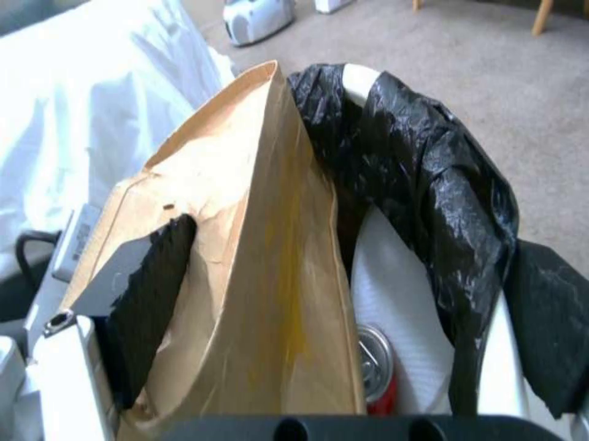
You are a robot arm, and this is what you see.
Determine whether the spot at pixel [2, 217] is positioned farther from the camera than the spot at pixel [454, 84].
nope

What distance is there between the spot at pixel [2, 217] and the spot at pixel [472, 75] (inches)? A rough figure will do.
around 51 inches

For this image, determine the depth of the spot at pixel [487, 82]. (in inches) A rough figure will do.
around 40 inches

